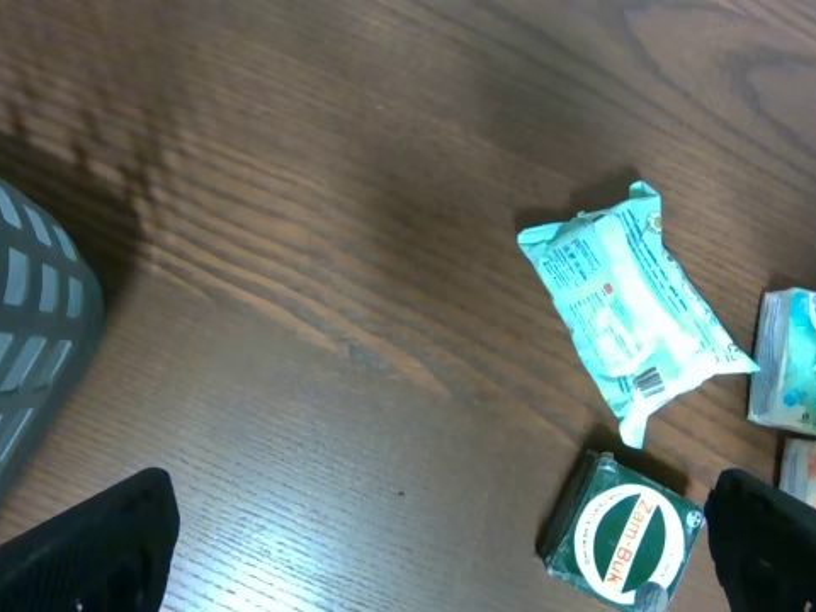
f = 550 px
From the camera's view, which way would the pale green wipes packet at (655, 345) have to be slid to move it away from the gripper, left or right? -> Right.
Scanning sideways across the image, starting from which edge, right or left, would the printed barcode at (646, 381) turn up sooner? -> Right.
